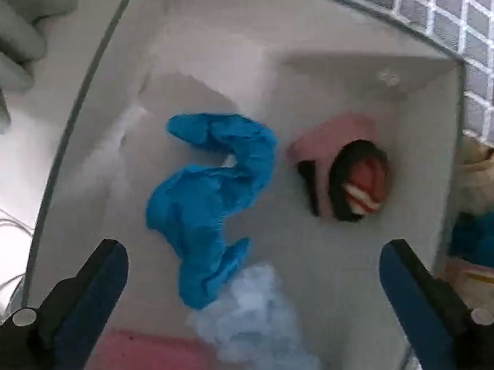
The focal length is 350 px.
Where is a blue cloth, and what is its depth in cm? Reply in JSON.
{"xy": [190, 207], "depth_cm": 20.3}
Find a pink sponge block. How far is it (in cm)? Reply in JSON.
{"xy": [145, 367], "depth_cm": 20.5}
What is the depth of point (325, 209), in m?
0.239
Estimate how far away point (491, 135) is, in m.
0.292
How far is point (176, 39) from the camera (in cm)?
26.1
